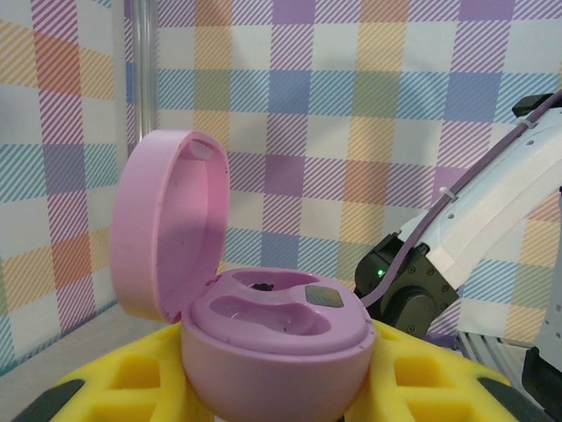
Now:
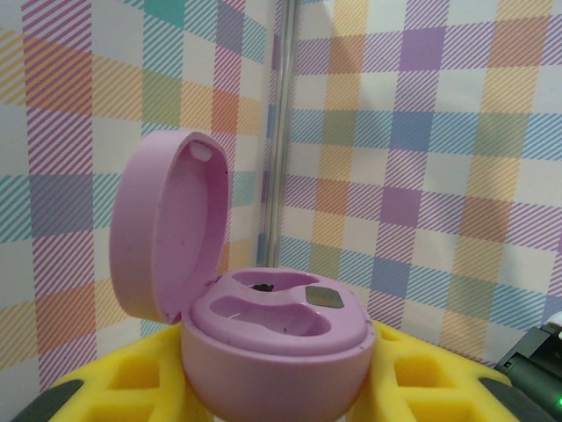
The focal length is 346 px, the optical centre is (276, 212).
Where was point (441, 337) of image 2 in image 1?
hidden
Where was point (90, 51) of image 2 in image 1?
out of view
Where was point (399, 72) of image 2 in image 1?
[272, 25]
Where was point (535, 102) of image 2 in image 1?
[405, 60]
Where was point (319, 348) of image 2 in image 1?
on the gripper
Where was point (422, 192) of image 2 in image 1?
[305, 158]
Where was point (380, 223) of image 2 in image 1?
[265, 195]
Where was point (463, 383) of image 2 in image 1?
on the gripper
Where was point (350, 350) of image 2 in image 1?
on the gripper
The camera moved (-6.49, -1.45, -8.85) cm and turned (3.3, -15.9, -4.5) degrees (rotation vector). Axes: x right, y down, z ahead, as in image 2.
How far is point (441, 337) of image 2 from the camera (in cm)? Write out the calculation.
Match in image 1: hidden, so can't triangulate
Estimated depth ~ 79.8 cm
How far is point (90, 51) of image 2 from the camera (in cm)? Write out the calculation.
Match in image 1: out of view, so can't triangulate
Estimated depth ~ 49.7 cm
